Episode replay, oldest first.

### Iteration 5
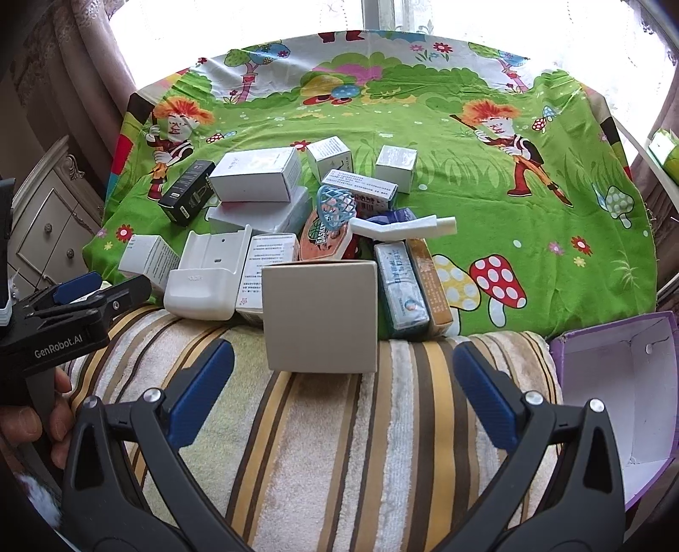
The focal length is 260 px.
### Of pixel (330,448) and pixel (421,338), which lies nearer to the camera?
Pixel (330,448)

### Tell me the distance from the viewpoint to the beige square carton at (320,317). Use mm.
About 114 mm

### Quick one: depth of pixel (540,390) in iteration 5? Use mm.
About 110 mm


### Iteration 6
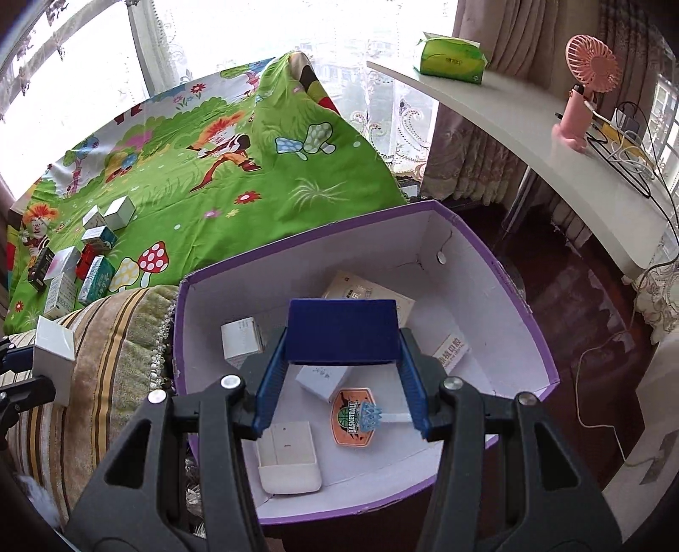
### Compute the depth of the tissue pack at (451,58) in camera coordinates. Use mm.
About 347 mm


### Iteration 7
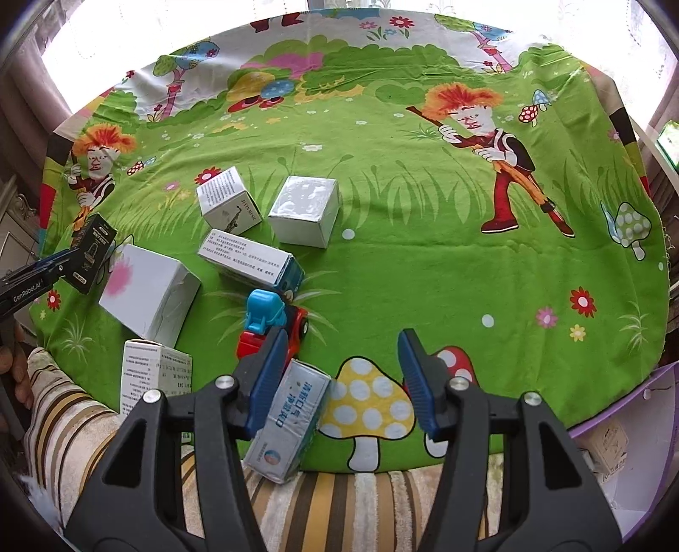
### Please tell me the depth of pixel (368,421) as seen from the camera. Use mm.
About 138 mm

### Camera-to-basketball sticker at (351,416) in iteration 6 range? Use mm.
About 239 mm

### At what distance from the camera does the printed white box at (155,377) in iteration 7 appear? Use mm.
About 119 mm

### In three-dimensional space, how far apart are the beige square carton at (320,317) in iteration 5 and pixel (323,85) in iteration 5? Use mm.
About 510 mm

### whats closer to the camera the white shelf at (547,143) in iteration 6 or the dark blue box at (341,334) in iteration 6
The dark blue box

